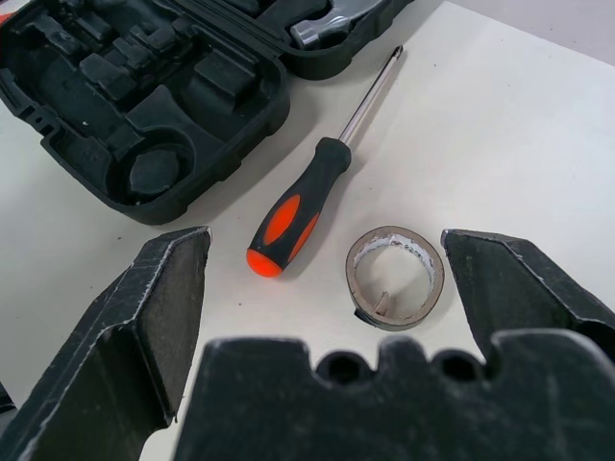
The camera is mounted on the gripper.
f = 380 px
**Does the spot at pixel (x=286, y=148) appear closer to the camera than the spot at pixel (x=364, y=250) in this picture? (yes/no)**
No.

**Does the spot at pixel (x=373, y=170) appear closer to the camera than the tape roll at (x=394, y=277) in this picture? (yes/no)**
No.

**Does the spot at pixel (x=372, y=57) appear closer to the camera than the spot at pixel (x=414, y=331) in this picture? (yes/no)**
No.

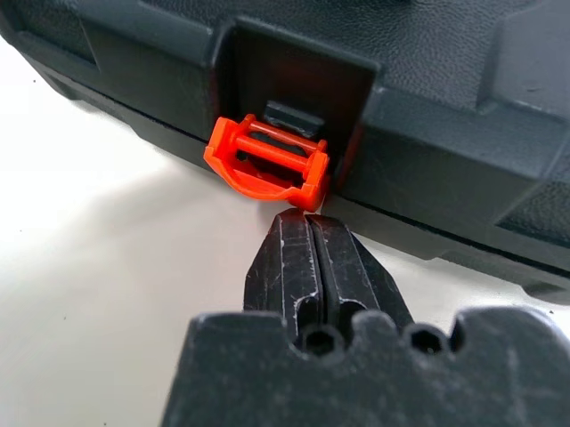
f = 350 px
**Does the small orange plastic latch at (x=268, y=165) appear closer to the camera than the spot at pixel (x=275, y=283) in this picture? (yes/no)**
No.

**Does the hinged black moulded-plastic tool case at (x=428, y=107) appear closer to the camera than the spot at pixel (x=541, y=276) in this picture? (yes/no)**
Yes.

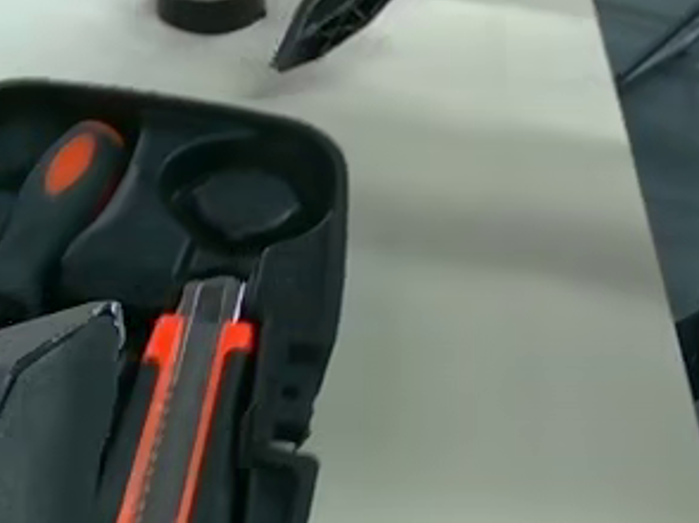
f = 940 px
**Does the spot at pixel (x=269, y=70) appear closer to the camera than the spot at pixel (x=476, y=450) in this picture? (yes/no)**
No.

